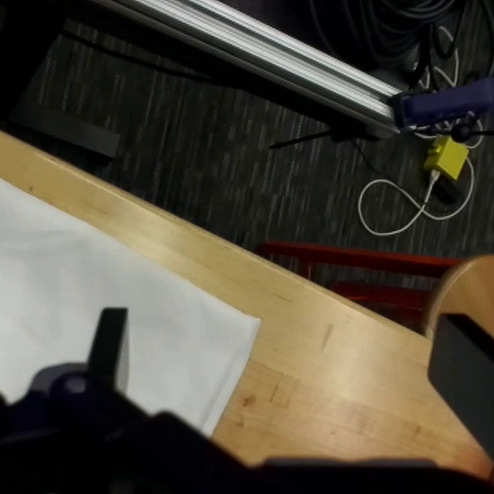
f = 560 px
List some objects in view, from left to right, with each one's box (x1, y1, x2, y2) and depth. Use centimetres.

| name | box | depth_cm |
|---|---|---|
| black cable coil | [308, 0, 464, 82] | 44.8 |
| yellow adapter | [423, 135, 469, 181] | 185.9 |

